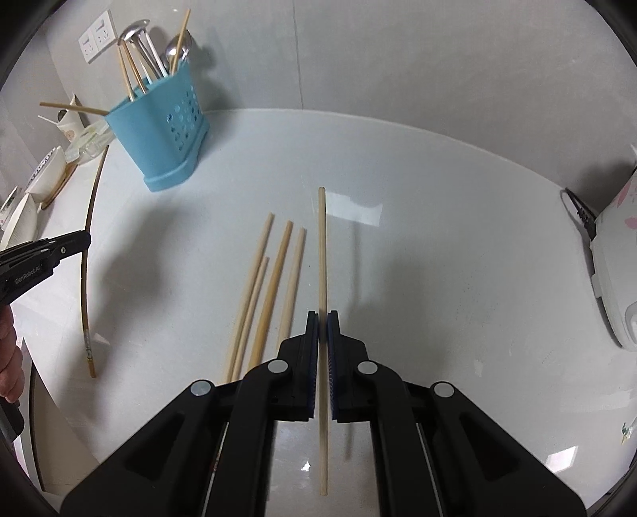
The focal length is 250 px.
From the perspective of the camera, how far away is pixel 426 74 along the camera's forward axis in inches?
8.89

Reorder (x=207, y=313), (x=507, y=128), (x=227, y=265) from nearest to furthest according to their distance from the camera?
1. (x=207, y=313)
2. (x=227, y=265)
3. (x=507, y=128)

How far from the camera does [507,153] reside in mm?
269

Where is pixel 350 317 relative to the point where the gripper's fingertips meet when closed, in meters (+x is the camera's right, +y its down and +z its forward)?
(0.019, 0.009, 0.055)

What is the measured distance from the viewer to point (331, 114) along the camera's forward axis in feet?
1.05

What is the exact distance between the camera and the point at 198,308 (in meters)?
0.19

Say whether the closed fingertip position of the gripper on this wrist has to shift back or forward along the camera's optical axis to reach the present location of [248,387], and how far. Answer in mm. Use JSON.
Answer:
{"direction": "back", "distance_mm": 63}

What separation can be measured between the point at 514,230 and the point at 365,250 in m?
0.19

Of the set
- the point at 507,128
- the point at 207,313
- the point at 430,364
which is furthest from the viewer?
the point at 507,128

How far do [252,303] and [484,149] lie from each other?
1.218 ft

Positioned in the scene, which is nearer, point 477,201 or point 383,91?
point 477,201

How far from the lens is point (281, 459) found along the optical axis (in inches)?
5.19

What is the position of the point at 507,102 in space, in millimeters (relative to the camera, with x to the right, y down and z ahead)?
(241, -206, 204)

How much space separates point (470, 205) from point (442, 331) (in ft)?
0.49

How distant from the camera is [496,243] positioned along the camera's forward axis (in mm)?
211

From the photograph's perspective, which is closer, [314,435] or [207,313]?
[314,435]

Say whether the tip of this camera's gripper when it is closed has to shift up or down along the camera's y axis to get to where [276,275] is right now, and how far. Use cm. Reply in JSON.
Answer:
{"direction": "up", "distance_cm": 2.2}

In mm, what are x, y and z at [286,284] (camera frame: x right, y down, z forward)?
(-31, 21, 199)

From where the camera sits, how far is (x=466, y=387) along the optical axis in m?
0.15

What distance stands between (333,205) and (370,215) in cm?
3.8

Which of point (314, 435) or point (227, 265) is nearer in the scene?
point (314, 435)

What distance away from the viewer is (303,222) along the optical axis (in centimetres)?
22.8

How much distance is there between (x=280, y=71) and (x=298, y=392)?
0.38m

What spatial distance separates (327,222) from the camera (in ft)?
0.74

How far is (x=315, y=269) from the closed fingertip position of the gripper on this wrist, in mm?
81

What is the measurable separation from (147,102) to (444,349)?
362 millimetres

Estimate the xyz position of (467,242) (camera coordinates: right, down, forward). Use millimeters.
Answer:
(141, -16, 213)
